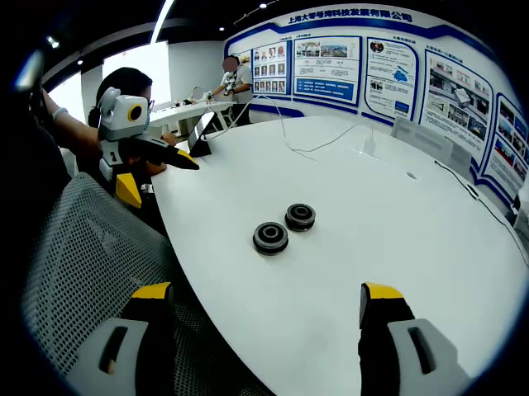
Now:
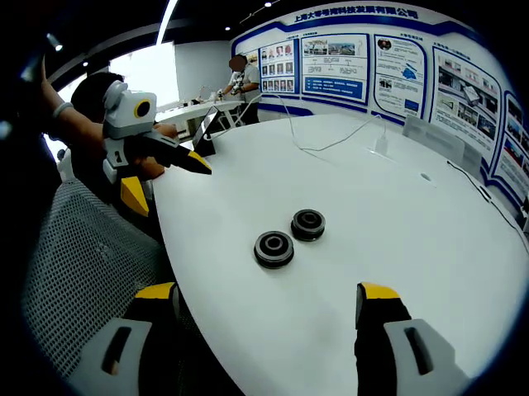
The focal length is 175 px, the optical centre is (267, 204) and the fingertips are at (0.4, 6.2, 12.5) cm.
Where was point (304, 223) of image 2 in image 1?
[296, 215]
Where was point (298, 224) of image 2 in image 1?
[291, 216]
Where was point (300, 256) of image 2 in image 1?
[294, 244]
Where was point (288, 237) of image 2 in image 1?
[282, 227]
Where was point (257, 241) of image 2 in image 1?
[256, 230]
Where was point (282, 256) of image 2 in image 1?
[278, 243]
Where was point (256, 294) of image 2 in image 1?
[256, 277]
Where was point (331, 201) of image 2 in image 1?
[322, 197]
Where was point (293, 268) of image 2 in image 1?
[288, 255]
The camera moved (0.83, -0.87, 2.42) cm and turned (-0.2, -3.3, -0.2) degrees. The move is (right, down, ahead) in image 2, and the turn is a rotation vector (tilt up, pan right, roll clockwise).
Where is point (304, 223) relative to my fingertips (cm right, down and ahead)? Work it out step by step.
Match in image 1: (296, 215)
Lens distortion: small
Corrected for the turn = (296, 215) rotated by (0.2, 3.3, 0.2) degrees = (306, 215)
Parallax in y = 215 − 223 = -8 px, too small to triangulate
Estimated depth ≈ 20.8 cm
Right of the camera = (x − centre x) × depth ÷ focal length = (304 − 267) × 20.8 ÷ 175 = 4.4 cm
Down from the camera = (y − centre y) × depth ÷ focal length = (223 − 204) × 20.8 ÷ 175 = 2.3 cm
Offset = (right, down, depth) − fingertips = (4.4, 2.3, 20.8) − (0.4, 6.2, 12.5) = (4.0, -3.9, 8.3) cm
Between the fingers? no
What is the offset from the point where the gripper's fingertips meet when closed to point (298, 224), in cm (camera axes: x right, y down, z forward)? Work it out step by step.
Match in image 1: (291, 216)
Lens distortion: small
Corrected for the turn = (291, 216) rotated by (0.2, 3.3, 0.2) degrees = (301, 216)
Parallax in y = 216 − 224 = -8 px, too small to triangulate
Estimated depth ≈ 20.7 cm
Right of the camera = (x − centre x) × depth ÷ focal length = (298 − 267) × 20.7 ÷ 175 = 3.7 cm
Down from the camera = (y − centre y) × depth ÷ focal length = (224 − 204) × 20.7 ÷ 175 = 2.4 cm
Offset = (right, down, depth) − fingertips = (3.7, 2.4, 20.7) − (0.4, 6.2, 12.5) = (3.3, -3.8, 8.2) cm
Between the fingers? no
